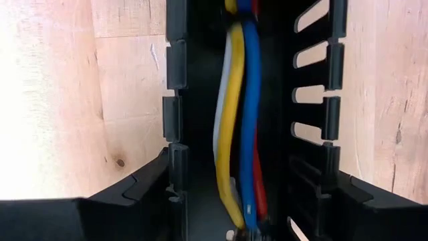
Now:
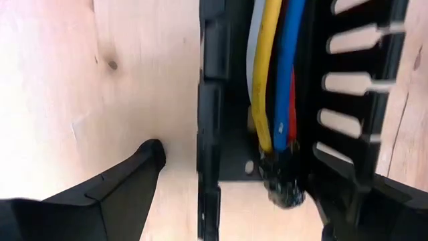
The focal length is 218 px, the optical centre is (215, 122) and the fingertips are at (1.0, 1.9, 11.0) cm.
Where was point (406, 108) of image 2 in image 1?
[395, 177]
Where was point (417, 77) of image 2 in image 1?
[401, 149]
